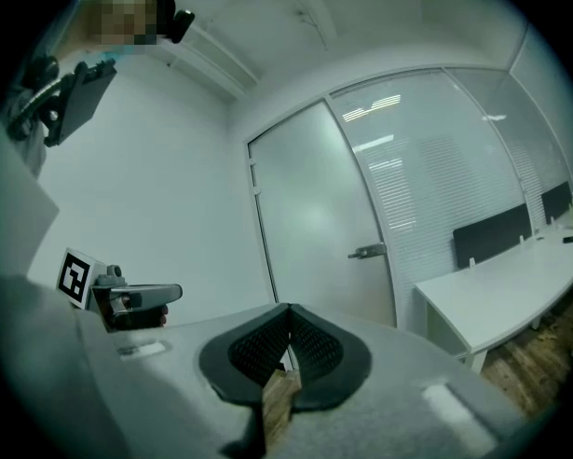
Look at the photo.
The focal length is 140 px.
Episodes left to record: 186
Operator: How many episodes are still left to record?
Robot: 186 episodes
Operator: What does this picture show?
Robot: A wide-angle gripper camera view of a white office room, with dark gripper fingers in front, a door with a lever, glass panels and a white desk to the right.
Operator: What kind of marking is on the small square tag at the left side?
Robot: A black-and-white square marker pattern
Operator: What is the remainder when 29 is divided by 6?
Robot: The remainder is 5, because 6 times 4 is 24.
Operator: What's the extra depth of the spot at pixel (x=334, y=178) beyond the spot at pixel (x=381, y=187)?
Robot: About 15.4 centimetres
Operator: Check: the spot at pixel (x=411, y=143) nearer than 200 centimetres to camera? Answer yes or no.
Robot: Yes
